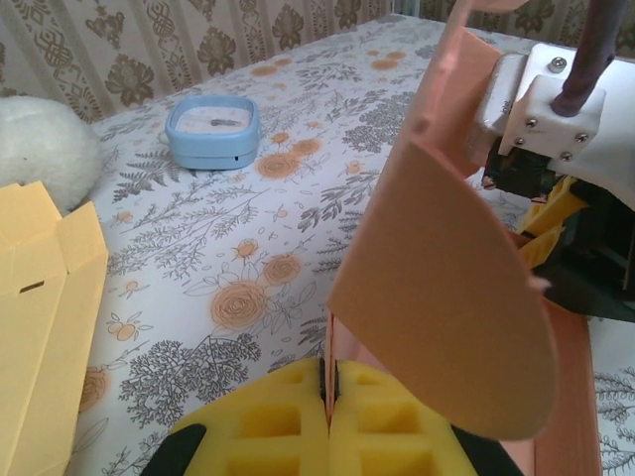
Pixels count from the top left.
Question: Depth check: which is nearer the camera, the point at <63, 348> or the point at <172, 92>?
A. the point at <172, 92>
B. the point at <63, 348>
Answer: B

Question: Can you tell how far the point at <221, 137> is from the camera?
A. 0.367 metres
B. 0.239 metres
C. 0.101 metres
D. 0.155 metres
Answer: A

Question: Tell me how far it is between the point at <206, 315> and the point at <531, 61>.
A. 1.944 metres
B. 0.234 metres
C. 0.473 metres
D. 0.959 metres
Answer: B

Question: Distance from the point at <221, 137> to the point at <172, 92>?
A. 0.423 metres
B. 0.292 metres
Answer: B

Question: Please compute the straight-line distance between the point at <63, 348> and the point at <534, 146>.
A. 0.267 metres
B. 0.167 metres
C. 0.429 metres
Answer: A

